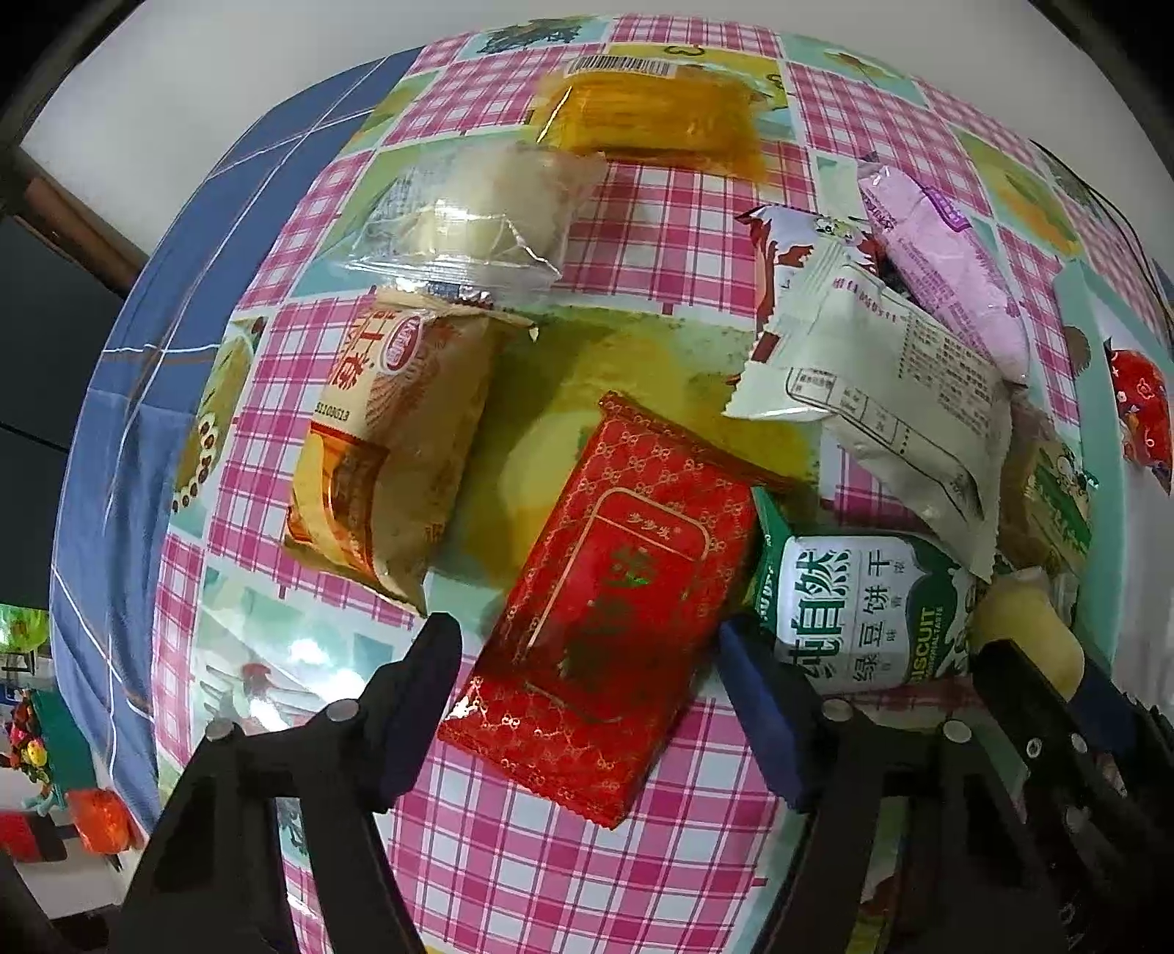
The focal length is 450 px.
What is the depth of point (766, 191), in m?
0.150
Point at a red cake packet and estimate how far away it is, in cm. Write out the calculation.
Location: (572, 697)
Opposite edges: (524, 568), (703, 656)
Apparent size = √((703 − 524)² + (656 − 568)²) = 199 px
Actual size ≈ 5.3 cm
Distance from the camera = focal length × actual size ÷ apparent size = 450 × 5.3 ÷ 199 = 12.0 cm
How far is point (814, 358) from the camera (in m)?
0.087
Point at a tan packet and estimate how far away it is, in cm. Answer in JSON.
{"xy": [381, 461], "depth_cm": 11.0}
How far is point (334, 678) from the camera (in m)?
0.132
